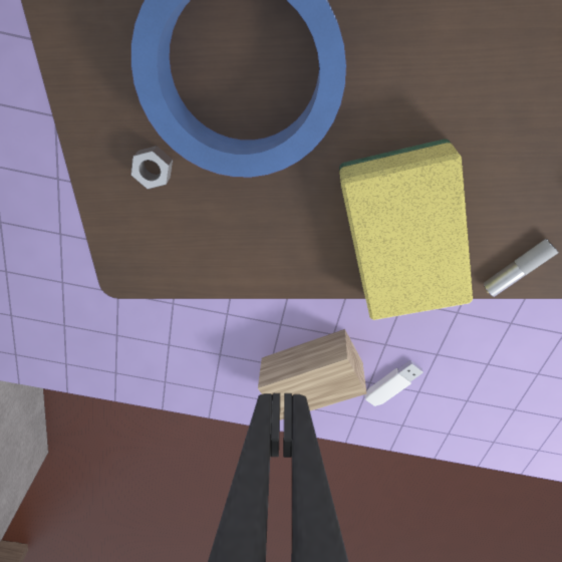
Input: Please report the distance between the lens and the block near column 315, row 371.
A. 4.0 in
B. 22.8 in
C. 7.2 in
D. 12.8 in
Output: D
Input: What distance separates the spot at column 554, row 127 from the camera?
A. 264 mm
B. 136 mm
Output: A
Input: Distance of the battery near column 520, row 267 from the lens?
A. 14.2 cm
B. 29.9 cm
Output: B
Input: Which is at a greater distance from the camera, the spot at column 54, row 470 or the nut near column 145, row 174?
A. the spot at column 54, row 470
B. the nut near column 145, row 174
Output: A
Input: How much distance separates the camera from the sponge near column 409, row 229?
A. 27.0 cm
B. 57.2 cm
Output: A
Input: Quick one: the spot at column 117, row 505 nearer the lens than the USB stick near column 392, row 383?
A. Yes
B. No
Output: B
